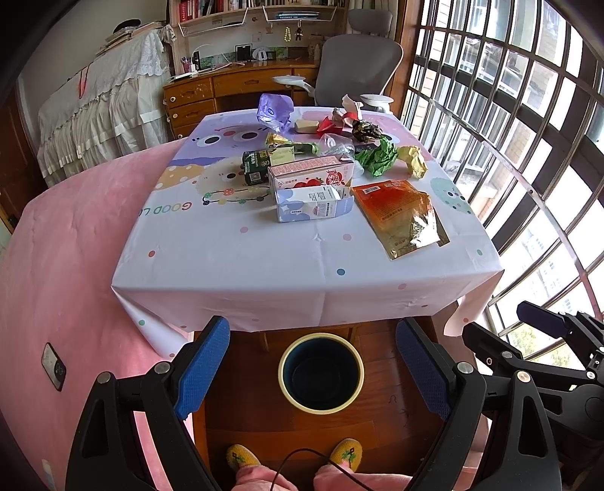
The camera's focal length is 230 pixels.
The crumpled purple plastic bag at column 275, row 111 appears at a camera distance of 19 inches.
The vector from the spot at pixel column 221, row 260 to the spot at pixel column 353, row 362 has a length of 20 inches.
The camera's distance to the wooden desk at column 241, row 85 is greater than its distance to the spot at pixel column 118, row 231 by 22 inches.
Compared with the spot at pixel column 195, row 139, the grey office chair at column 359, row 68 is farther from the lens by 14 inches.
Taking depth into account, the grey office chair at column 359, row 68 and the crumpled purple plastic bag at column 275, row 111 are 31 inches apart.
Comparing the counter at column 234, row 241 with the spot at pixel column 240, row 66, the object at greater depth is the spot at pixel column 240, row 66.
